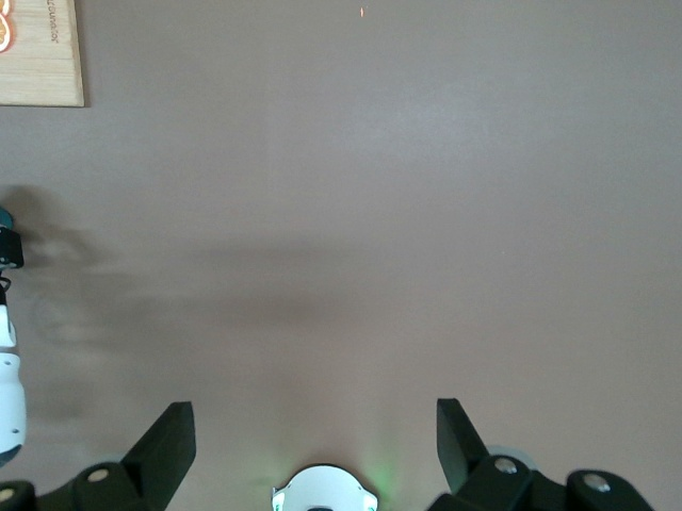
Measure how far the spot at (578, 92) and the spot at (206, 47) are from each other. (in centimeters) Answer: Approx. 54.1 cm
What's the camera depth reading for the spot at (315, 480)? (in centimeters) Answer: Approx. 71.2 cm
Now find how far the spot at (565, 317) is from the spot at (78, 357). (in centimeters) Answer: Approx. 82.0 cm
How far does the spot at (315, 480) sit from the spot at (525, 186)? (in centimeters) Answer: Approx. 59.8 cm
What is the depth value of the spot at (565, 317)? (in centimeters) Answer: Approx. 66.1 cm
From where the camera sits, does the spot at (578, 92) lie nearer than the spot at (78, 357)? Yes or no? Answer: Yes
